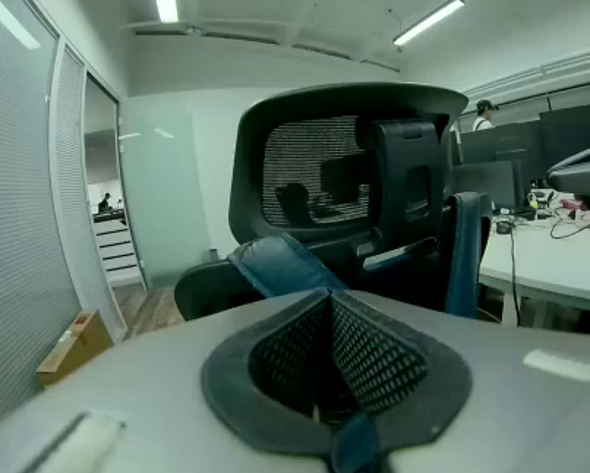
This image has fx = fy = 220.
In this image, the depth of pixel (x=495, y=147) is roughly 0.81m.
Relative to the camera, pixel (x=136, y=281) sits at a depth of 2.79m.
Measured from the camera, pixel (x=355, y=16) is 1.99m away.
Seen from the camera, pixel (x=518, y=109) lies at a depth of 1.87m.
Comparing pixel (x=346, y=35) with pixel (x=139, y=63), the object at greater depth is pixel (x=346, y=35).
Pixel (x=170, y=308) lies at roughly 2.27m from the camera.
The distance from pixel (x=355, y=16) to pixel (x=136, y=281) is 4.72m.
